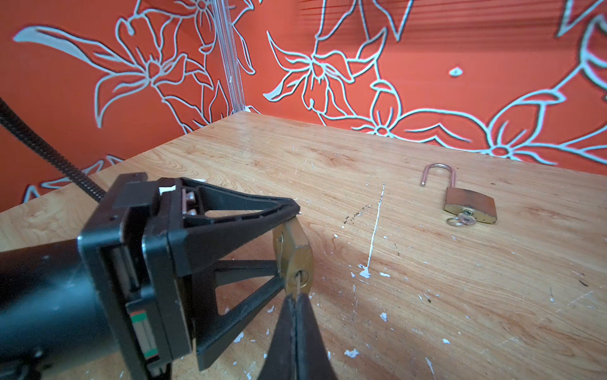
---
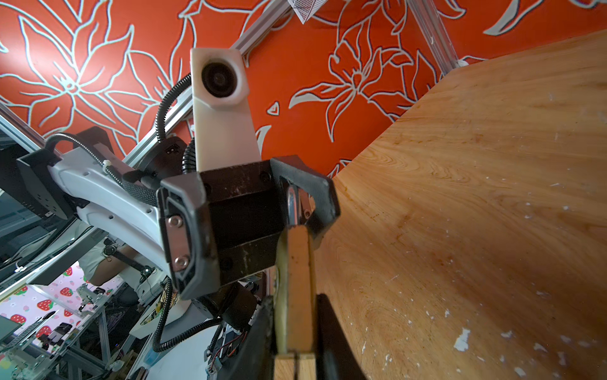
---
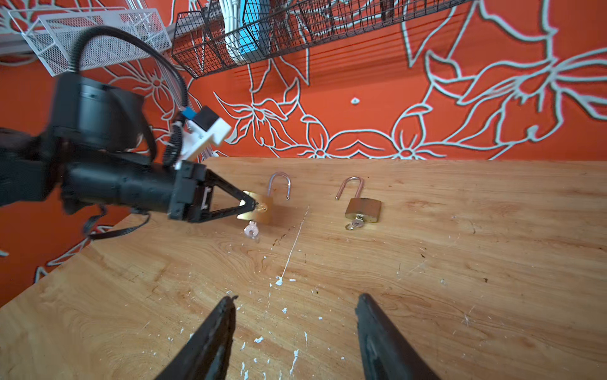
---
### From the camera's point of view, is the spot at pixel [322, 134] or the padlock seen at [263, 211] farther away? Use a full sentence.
Between the padlock seen at [263, 211] and the spot at pixel [322, 134], the greater distance from the camera belongs to the spot at pixel [322, 134].

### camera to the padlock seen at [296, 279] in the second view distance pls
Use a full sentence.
From where the picture was taken, the padlock seen at [296, 279] in the second view is about 73 millimetres away.

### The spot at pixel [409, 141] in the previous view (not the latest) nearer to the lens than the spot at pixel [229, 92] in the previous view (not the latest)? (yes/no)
no

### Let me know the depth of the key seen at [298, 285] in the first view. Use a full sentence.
The z-distance from the camera to the key seen at [298, 285] in the first view is 131 millimetres.

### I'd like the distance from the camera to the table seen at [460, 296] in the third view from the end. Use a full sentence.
The depth of the table seen at [460, 296] in the third view from the end is 213 millimetres.

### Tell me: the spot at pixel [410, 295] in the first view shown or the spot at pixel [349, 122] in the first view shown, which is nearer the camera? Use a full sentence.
Out of the spot at pixel [410, 295] in the first view shown and the spot at pixel [349, 122] in the first view shown, closest to the camera is the spot at pixel [410, 295] in the first view shown.

